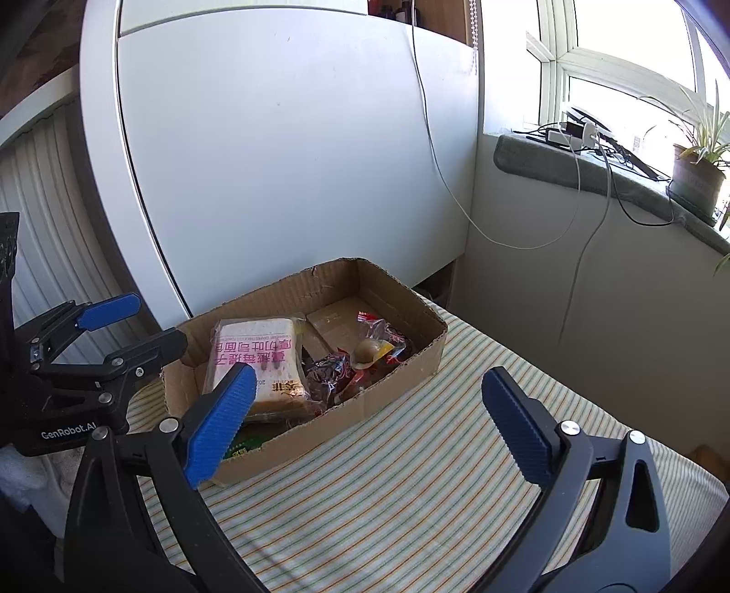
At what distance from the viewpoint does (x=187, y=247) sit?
0.852 feet

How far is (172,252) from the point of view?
249mm

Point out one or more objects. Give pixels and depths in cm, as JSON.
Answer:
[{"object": "striped cloth", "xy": [411, 479], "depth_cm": 19.3}]

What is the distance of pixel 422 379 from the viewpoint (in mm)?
269

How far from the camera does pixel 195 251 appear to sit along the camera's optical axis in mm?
268

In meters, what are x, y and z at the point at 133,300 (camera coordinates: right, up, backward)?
(-0.184, -0.009, -0.165)

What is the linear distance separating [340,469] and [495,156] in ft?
2.018

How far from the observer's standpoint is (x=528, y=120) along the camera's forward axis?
2.607ft

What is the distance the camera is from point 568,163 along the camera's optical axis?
1.297 feet

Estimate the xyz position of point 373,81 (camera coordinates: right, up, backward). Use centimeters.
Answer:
(0.9, 28.6, -31.3)

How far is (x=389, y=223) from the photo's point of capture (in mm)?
468

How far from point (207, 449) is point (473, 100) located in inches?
25.85

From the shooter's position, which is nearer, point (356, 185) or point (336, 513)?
point (336, 513)

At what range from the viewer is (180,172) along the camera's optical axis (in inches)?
8.61

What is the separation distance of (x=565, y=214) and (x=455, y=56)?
0.375 m

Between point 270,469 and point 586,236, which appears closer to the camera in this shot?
point 270,469

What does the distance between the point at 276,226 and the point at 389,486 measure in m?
0.307

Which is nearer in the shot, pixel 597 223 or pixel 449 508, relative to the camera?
pixel 449 508
